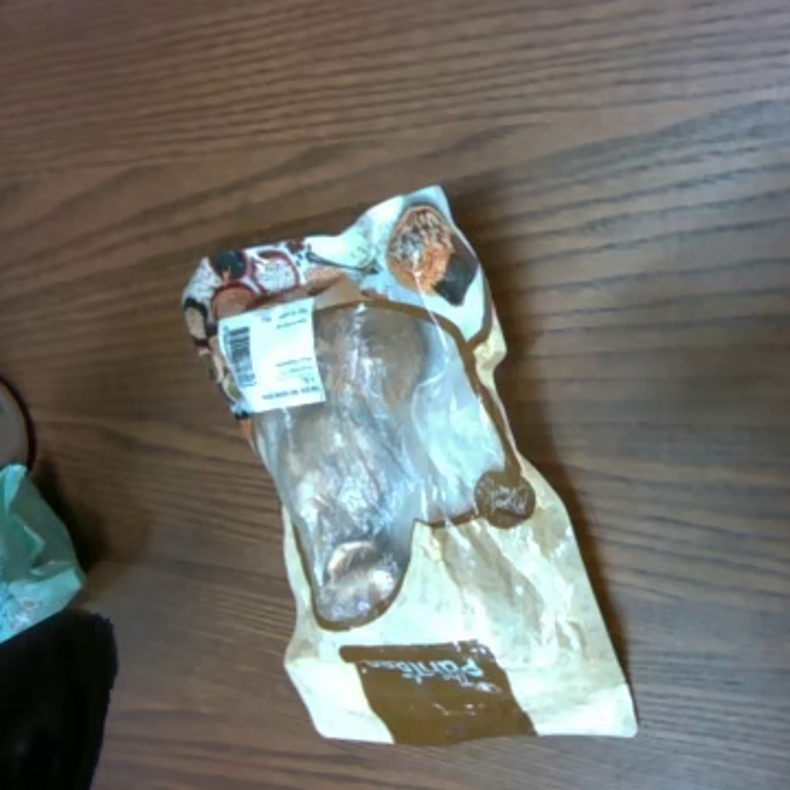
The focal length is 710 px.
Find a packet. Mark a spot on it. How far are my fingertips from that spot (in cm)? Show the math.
Where the fingertips would meet: at (472, 653), depth ~ 9.5 cm
Packet: at (448, 650), depth ~ 27.6 cm
Forward = object depth - fingertip depth = 27.6 - 9.5 = 18.1 cm
Right of the fingertips ~ -1.0 cm
Down from the fingertips ~ 6.5 cm
Distance = sqrt(forward**2 + right**2 + down**2) = sqrt(18.1**2 + (-1.0)**2 + 6.5**2) = 19.3 cm
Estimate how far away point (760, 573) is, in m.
0.250
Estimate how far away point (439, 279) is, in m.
0.245
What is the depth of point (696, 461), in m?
0.250
